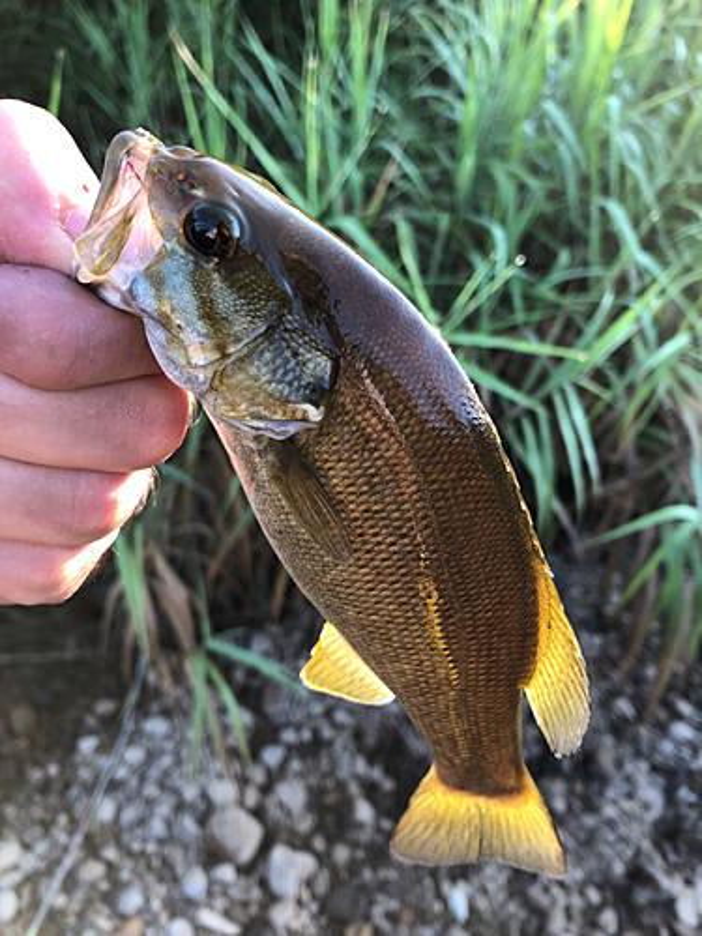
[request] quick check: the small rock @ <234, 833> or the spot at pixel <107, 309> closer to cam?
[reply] The spot at pixel <107, 309>.
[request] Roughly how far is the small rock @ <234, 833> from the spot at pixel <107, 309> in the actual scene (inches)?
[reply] 15.1 inches.
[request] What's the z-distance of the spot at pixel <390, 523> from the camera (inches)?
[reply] 11.8 inches.
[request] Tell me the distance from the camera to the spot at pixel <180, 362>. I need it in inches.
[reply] 11.3 inches.
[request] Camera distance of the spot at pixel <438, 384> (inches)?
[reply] 11.5 inches.
